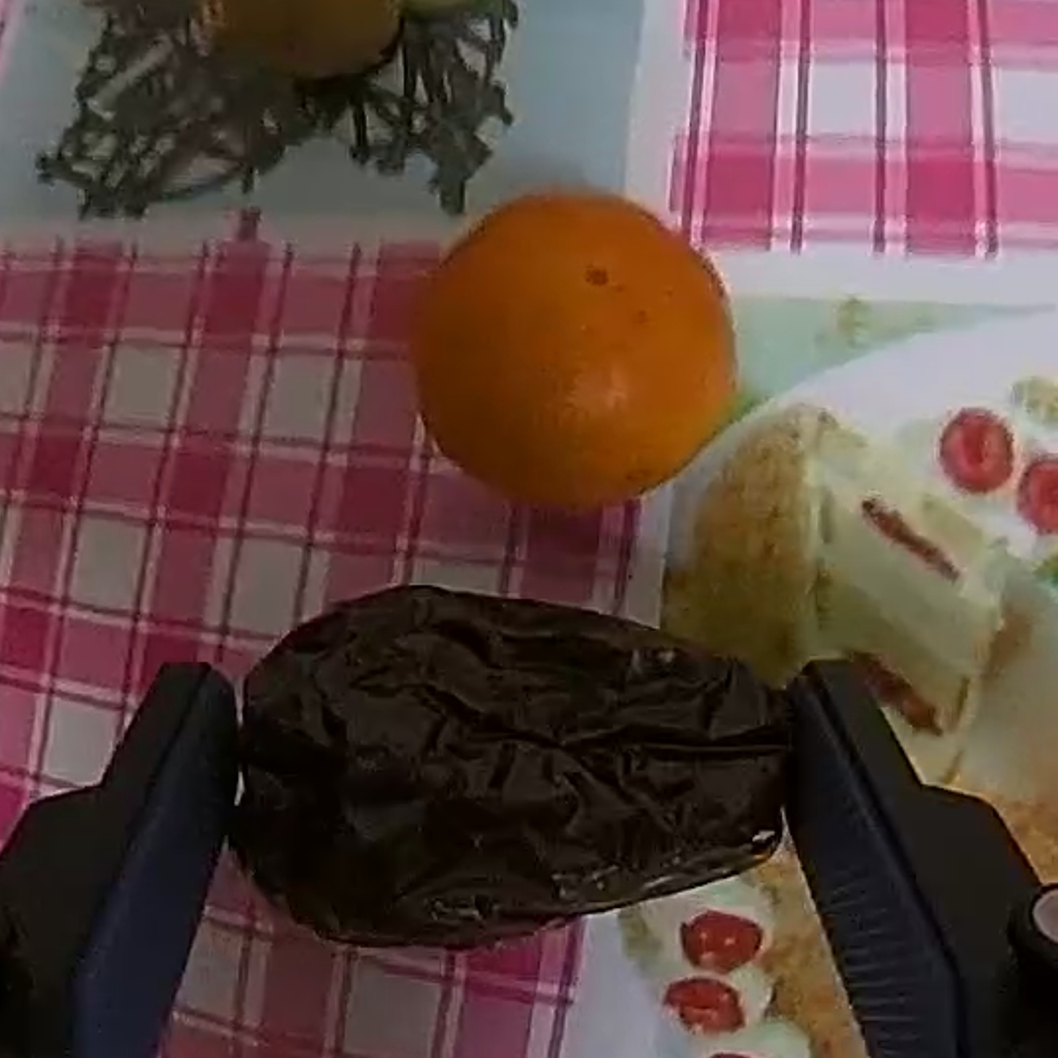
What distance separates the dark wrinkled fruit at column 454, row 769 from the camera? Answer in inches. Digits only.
4.0
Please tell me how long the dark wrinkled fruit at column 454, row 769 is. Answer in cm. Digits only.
5.1
